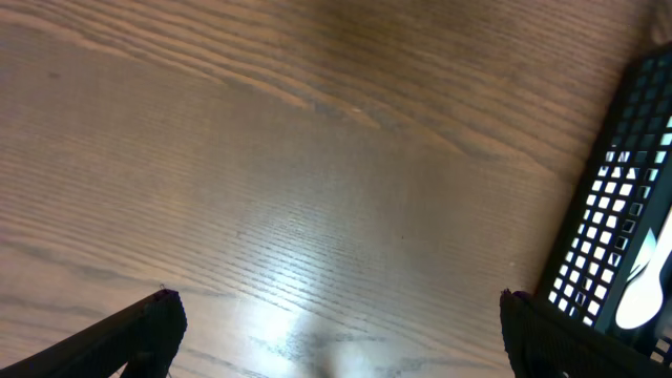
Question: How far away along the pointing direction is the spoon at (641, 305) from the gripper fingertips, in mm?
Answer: Roughly 151 mm.

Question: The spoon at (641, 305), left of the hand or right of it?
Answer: Right.

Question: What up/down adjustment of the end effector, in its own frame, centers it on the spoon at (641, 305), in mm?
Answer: Down 149 mm.

